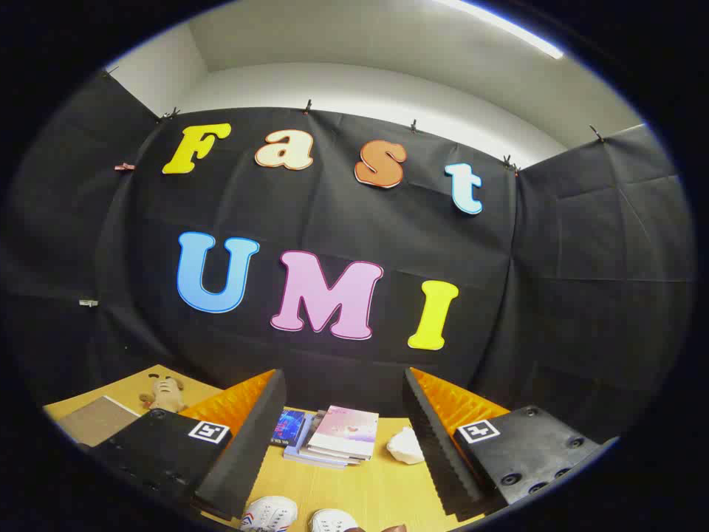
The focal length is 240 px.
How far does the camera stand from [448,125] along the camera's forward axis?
101.8 centimetres

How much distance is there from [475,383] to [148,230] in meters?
1.675

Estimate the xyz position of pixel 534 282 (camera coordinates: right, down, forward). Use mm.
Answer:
(756, 70, 814)

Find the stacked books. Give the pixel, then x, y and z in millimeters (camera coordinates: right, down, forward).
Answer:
(336, 436), at (-43, 490, 465)

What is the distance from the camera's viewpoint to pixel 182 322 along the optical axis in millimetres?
780

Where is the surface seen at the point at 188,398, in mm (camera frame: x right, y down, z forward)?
(-577, 522, 569)

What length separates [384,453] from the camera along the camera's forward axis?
480 millimetres

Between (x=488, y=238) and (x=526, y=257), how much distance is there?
208 millimetres

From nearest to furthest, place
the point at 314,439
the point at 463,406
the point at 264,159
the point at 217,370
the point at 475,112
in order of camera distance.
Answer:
the point at 463,406
the point at 314,439
the point at 217,370
the point at 264,159
the point at 475,112

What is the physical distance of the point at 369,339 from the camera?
827mm

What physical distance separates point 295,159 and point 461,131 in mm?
897

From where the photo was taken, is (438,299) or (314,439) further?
(438,299)

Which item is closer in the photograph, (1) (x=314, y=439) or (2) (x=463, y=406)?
(2) (x=463, y=406)

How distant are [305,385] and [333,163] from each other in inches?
38.69

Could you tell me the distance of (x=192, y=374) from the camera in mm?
769

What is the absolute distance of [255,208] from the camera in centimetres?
83.4

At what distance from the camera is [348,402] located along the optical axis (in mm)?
793

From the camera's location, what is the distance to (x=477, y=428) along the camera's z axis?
0.060 meters

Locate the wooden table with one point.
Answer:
(380, 491)
